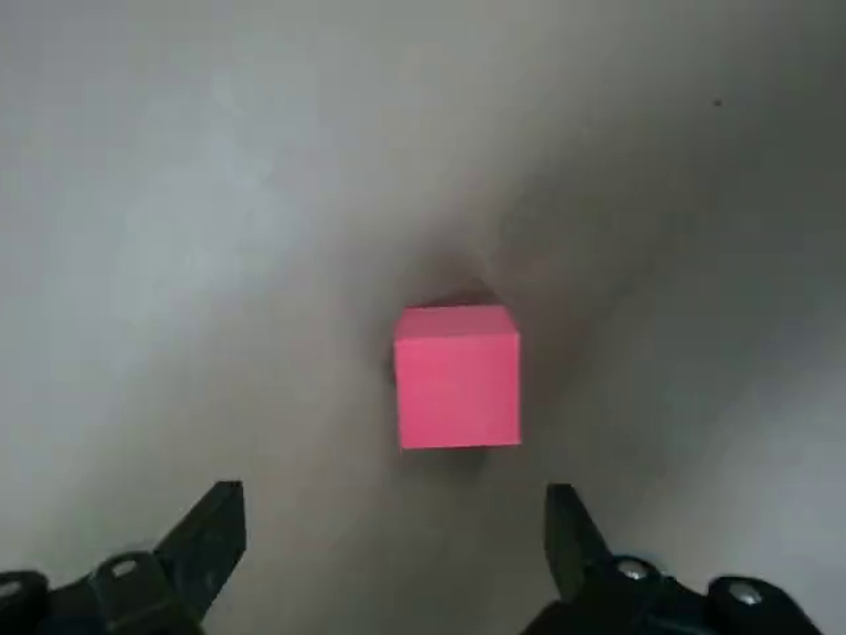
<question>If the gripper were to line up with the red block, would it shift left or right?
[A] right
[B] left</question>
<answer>A</answer>
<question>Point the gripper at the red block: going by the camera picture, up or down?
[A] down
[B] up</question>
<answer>B</answer>
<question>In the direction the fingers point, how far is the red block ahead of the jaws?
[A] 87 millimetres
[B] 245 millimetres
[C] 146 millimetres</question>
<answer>A</answer>
